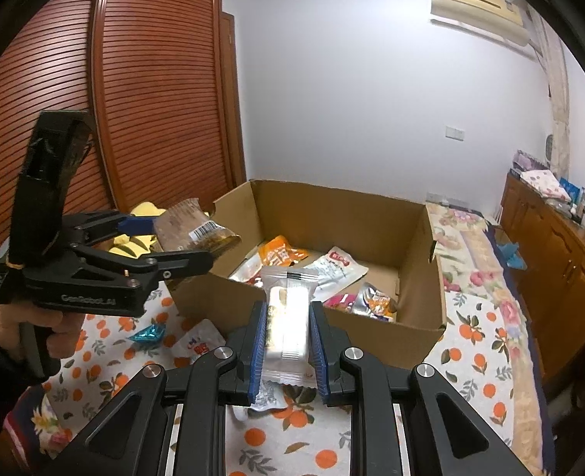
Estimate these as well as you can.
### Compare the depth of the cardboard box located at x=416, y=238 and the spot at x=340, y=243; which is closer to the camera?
the cardboard box located at x=416, y=238

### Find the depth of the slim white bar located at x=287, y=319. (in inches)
4.4 in

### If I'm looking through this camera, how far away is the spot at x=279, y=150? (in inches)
85.3 in

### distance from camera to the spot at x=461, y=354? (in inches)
8.9 in

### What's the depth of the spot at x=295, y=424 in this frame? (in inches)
7.2 in

